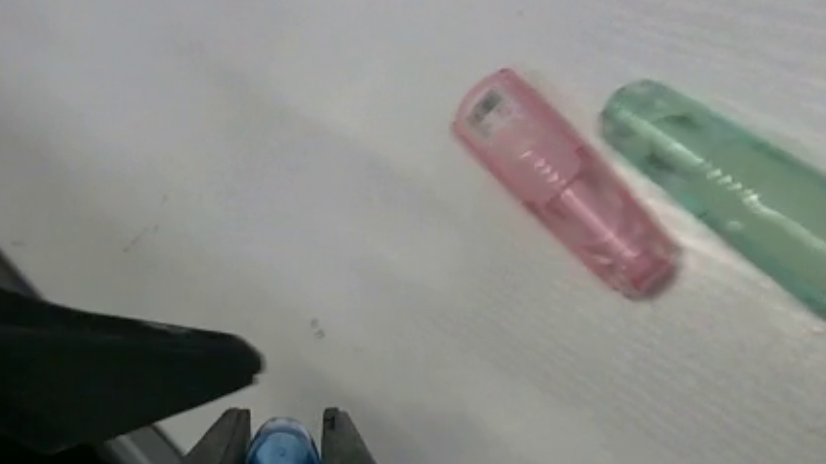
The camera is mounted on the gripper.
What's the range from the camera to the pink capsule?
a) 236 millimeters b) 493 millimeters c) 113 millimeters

a)

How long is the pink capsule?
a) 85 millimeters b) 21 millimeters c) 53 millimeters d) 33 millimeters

a)

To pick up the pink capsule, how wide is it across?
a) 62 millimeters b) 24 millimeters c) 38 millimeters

b)

